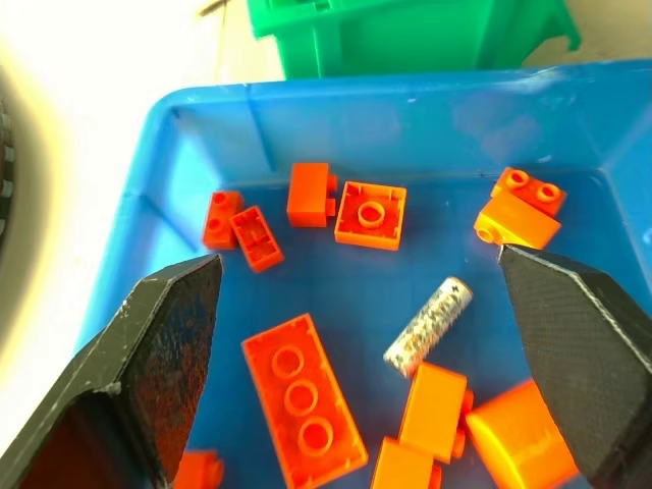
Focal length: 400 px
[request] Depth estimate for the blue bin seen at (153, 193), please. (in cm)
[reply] Depth: 16.2 cm.
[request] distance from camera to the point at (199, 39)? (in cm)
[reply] Approximately 28.2 cm.
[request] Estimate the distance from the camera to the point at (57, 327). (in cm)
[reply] Approximately 19.2 cm.
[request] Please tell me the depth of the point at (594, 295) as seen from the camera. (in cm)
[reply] Roughly 6.7 cm from the viewpoint.
